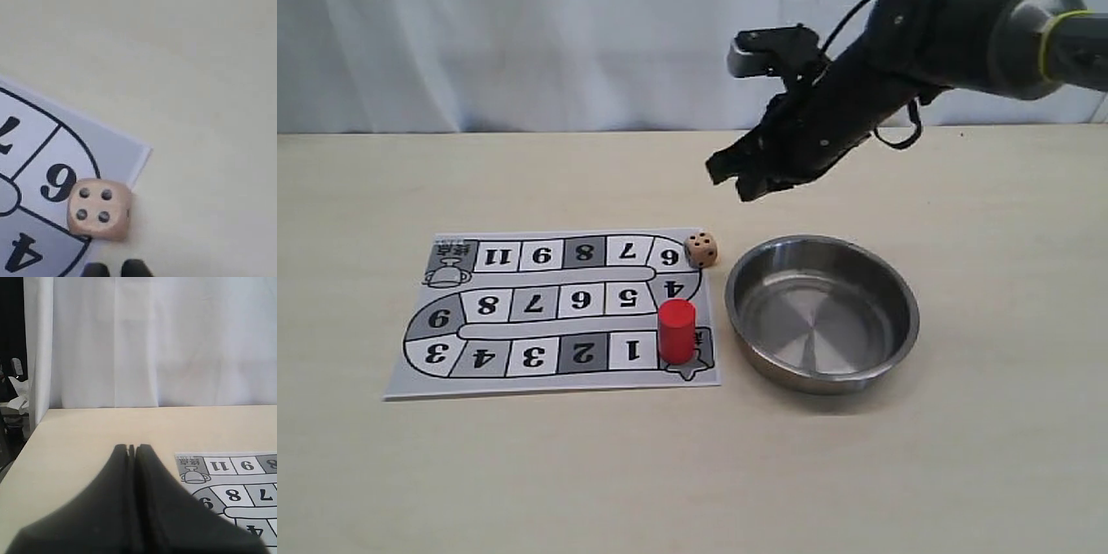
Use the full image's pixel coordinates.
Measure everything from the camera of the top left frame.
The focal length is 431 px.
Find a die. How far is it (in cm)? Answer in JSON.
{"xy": [99, 210], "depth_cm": 21.4}
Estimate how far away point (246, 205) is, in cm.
23.0
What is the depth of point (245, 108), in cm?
23.9
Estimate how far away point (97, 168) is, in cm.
24.8
